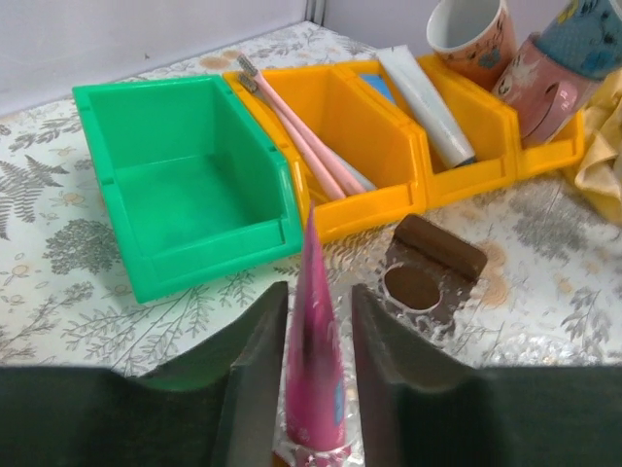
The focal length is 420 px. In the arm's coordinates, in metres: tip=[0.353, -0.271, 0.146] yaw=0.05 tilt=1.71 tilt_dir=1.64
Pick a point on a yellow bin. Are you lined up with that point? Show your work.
Yellow bin: at (365, 130)
Where the gripper would land if lowered straight down: (289, 444)
Offset right in the image: about 0.049 m
Offset up in the image: about 0.260 m
Image right, in the arm's axes = (cos(yaw), sin(yaw)) = (cos(0.05), sin(0.05)) = (0.999, 0.050)
Image up, in the arm's axes = (-sin(yaw), cos(yaw)) = (-0.050, 0.999)
Move = offset right * image right + offset up * image up = 0.049 * (0.999, 0.050) + 0.260 * (-0.050, 0.999) = (0.036, 0.262) m
Goal = tip + move = (0.353, -0.271) + (0.036, 0.262) = (0.389, -0.009) m
Distance to move = sqrt(0.036^2 + 0.262^2) = 0.264 m
Lined up (within 0.02 m)? 0.264 >= 0.02, so no
